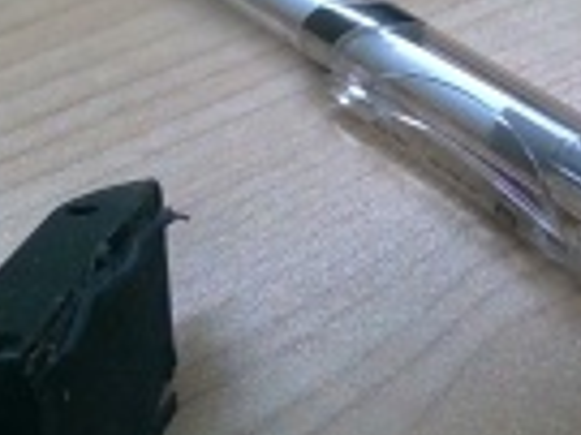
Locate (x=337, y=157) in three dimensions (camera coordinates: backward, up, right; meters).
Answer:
(-0.122, 0.008, 0.006)

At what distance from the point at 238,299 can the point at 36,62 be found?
0.047 m

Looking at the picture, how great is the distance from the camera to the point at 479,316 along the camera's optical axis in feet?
0.360

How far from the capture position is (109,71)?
130 mm

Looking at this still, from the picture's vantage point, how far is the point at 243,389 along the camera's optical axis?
0.353 ft

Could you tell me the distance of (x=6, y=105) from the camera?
12.9 centimetres

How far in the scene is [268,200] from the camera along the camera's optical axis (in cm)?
11.9

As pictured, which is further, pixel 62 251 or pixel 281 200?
pixel 281 200

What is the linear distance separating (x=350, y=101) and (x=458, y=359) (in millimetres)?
38

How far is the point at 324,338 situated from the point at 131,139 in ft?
0.124

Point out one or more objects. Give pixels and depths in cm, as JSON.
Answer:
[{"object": "pen", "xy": [312, 19], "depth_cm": 12.5}]

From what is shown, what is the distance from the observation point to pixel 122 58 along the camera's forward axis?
5.17 inches

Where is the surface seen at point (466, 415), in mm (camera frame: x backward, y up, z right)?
(-104, -22, 20)

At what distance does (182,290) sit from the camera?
11.4 centimetres

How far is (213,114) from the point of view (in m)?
0.126

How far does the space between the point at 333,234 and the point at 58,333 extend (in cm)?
5.1

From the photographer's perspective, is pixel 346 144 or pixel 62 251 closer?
pixel 62 251
